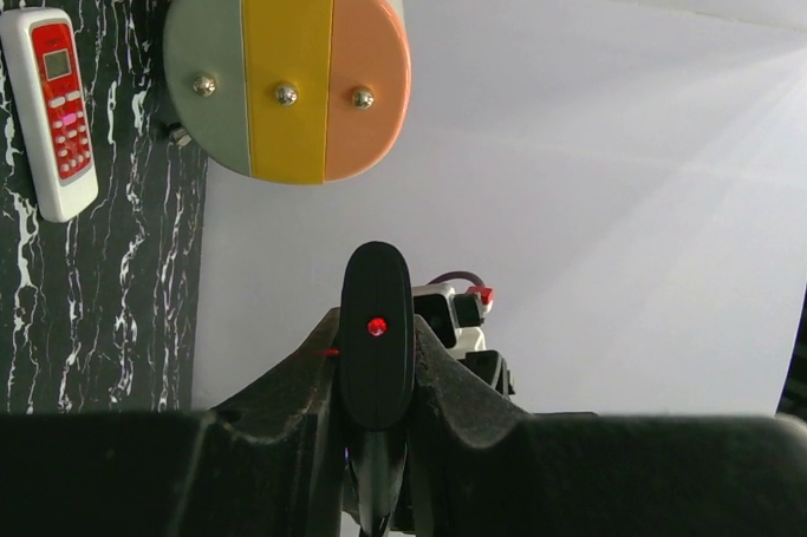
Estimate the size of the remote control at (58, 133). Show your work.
Actual size: about 13.2 cm
Opposite edges: (30, 8), (76, 214)
Size in the image = sqrt((76 - 30)^2 + (214 - 8)^2) = 211 px
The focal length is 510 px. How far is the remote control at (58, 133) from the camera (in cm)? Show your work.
Depth = focal length * actual size / size in the image = 510 * 13.2 / 211 = 31.9 cm
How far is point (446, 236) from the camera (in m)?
0.810
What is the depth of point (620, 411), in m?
0.836
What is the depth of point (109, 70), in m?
0.417
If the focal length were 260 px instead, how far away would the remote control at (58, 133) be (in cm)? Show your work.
Depth = focal length * actual size / size in the image = 260 * 13.2 / 211 = 16.3 cm
